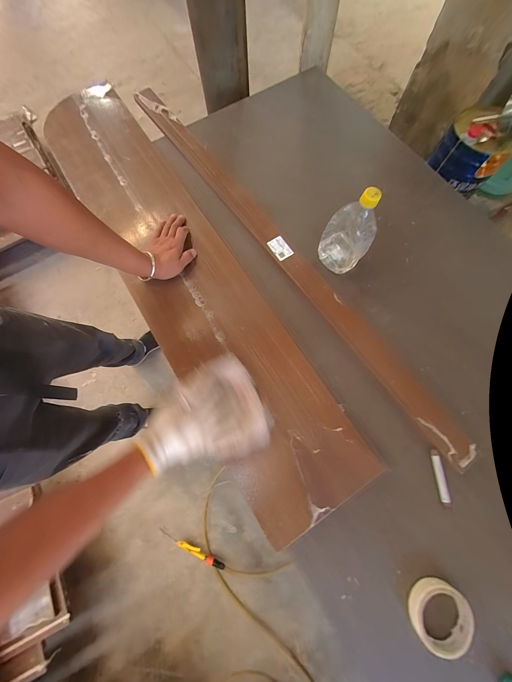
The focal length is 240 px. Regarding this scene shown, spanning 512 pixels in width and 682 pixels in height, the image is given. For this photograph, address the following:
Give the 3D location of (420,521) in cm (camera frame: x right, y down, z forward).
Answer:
(29.9, 33.0, 43.2)

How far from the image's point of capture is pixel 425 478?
0.46m

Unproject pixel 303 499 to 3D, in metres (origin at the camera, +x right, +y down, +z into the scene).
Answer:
(0.087, 0.291, 0.435)

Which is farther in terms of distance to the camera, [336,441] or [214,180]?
[214,180]

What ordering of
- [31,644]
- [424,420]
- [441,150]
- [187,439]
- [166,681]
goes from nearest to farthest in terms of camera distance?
[187,439], [424,420], [31,644], [166,681], [441,150]

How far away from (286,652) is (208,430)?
1.09 m

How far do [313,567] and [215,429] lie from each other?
305 mm

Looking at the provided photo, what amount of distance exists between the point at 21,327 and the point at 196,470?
816mm

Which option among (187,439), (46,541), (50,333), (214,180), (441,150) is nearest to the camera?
(46,541)

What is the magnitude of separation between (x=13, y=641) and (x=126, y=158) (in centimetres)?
146.4

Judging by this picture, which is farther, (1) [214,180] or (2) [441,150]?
(2) [441,150]

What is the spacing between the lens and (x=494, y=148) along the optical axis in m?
0.93

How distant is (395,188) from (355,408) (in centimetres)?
65.1

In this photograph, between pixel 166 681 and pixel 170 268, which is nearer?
pixel 170 268

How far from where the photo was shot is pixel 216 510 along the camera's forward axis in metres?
0.99

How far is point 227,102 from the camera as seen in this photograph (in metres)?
0.76

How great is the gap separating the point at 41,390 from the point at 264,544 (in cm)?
97.1

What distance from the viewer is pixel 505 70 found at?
41.47 inches

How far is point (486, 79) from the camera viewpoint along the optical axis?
42.09 inches

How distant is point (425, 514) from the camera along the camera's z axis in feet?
1.43

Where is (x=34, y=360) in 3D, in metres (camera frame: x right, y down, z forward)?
(-0.472, 0.042, 0.506)

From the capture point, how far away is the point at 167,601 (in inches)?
35.31

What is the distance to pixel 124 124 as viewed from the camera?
0.65 metres
